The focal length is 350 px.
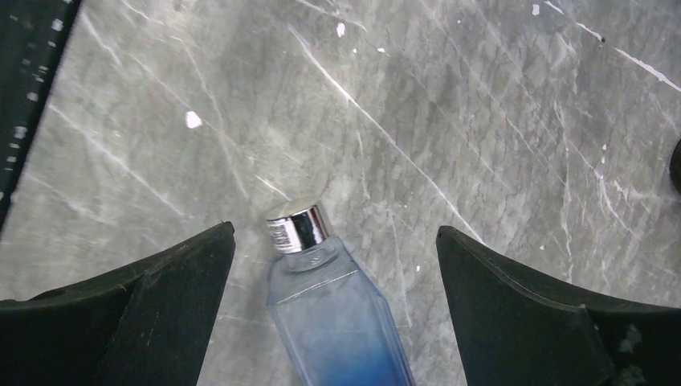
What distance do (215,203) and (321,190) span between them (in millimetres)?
68

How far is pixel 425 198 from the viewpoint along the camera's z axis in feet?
0.817

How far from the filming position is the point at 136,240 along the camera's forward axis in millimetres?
212

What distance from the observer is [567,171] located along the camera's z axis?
0.272 metres

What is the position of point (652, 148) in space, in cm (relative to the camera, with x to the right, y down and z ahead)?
(25.4, -3.6, 28.7)

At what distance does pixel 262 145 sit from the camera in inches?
8.63

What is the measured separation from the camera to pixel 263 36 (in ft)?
0.687

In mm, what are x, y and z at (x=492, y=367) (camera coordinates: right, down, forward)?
(39, 47, 92)

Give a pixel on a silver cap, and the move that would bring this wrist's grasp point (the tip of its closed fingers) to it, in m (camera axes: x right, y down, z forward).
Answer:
(299, 227), offset (-0.020, 0.001, 0.037)

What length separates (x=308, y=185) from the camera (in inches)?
9.04

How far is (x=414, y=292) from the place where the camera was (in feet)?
0.851

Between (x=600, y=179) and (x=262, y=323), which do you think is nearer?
(x=262, y=323)

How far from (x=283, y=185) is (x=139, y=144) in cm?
8.8

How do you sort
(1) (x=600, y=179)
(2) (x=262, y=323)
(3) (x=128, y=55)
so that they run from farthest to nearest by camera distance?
1. (1) (x=600, y=179)
2. (2) (x=262, y=323)
3. (3) (x=128, y=55)

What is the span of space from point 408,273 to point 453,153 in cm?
9.2

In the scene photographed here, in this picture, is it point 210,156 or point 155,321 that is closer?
point 155,321

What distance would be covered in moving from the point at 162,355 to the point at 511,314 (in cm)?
9.1

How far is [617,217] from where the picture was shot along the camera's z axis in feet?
0.953
